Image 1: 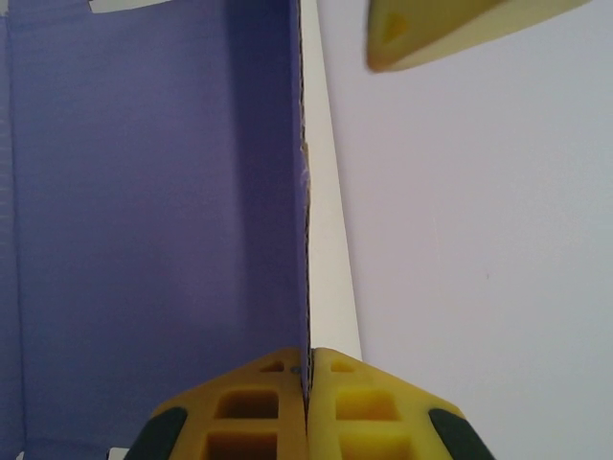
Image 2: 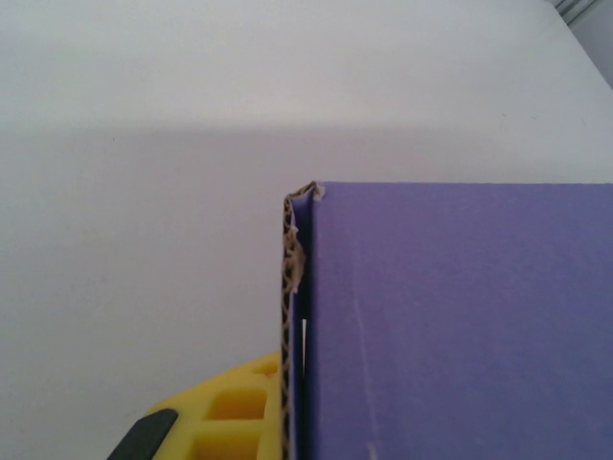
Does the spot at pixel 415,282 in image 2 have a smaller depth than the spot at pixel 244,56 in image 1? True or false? true
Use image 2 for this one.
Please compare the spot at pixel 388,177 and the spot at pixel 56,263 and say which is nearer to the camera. spot at pixel 56,263
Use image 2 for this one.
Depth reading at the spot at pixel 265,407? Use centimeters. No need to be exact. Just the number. 7
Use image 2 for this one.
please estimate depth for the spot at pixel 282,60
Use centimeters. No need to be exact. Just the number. 24
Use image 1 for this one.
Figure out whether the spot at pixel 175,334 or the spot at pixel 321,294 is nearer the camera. spot at pixel 175,334
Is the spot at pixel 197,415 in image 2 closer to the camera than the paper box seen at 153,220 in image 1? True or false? true
